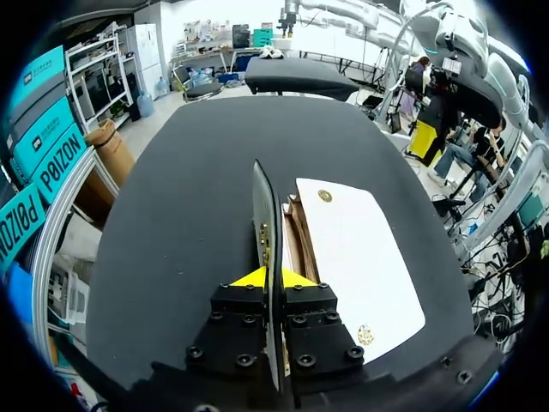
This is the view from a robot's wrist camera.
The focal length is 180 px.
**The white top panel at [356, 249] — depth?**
Depth: 6.4 inches.

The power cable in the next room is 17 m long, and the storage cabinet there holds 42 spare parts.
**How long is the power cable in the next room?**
The power cable in the next room is 17 m long.

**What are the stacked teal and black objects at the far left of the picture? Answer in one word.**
Boxes

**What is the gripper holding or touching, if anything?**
A thin dark panel

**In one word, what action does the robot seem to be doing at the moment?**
Gripping

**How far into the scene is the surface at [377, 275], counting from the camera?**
Depth: 5.7 inches.

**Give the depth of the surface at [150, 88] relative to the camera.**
104.9 inches from the camera.

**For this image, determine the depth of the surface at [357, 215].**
Depth: 7.6 inches.

